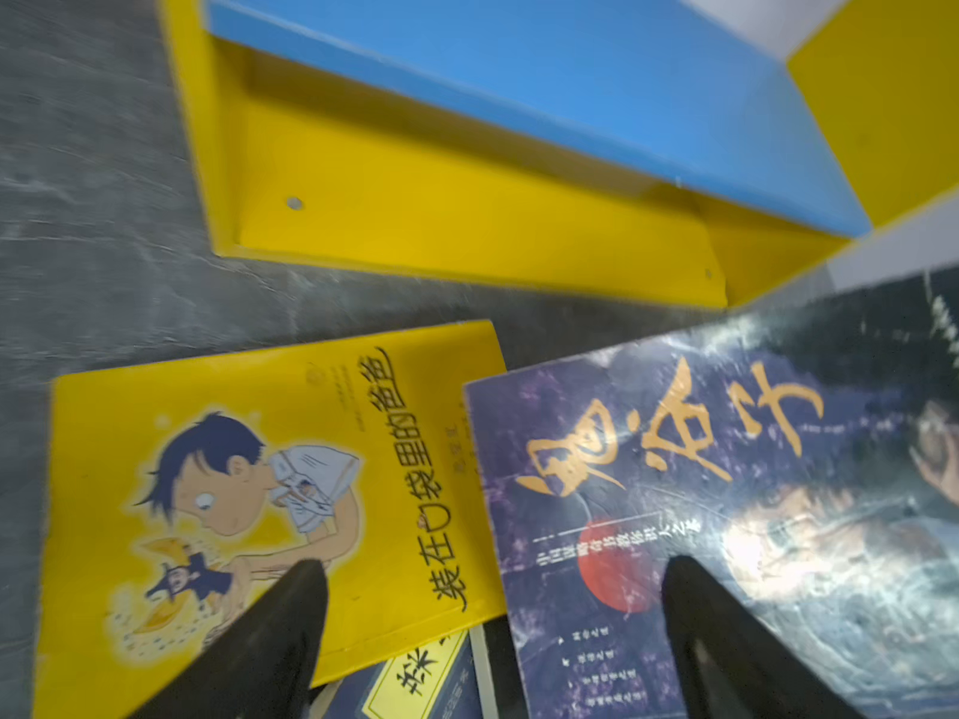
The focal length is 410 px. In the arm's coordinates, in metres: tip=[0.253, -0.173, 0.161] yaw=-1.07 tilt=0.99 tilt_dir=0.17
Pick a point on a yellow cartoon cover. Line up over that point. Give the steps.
Yellow cartoon cover: pixel (229, 465)
Where the gripper would land: (373, 575)
Offset right in the picture ≈ -0.069 m
Offset up in the picture ≈ 0.043 m
Picture right, in the arm's axes = (cos(yaw), sin(yaw)) = (cos(-1.07), sin(-1.07)) = (0.480, -0.877)
Picture up, in the arm's axes = (-sin(yaw), cos(yaw)) = (0.877, 0.480)
Move = offset right × picture right + offset up × picture up = -0.069 × (0.480, -0.877) + 0.043 × (0.877, 0.480) = (0.005, 0.081) m
Goal = tip + move = (0.253, -0.173) + (0.005, 0.081) = (0.258, -0.092) m
Length of the move = √(0.005² + 0.081²) = 0.081 m
Lined up before moving (within 0.02 m)? 0.081 ≥ 0.02, so no
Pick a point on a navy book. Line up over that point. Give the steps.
Navy book: pixel (820, 445)
Where the gripper would land: (373, 575)
Offset right in the picture ≈ 0.139 m
Offset up in the picture ≈ 0.043 m
Picture right, in the arm's axes = (cos(yaw), sin(yaw)) = (cos(-1.07), sin(-1.07)) = (0.480, -0.877)
Picture up, in the arm's axes = (-sin(yaw), cos(yaw)) = (0.877, 0.480)
Move = offset right × picture right + offset up × picture up = 0.139 × (0.480, -0.877) + 0.043 × (0.877, 0.480) = (0.104, -0.101) m
Goal = tip + move = (0.253, -0.173) + (0.104, -0.101) = (0.357, -0.274) m
Length of the move = √(0.104² + (-0.101)²) = 0.145 m
Lined up before moving (within 0.02 m)? 0.145 ≥ 0.02, so no
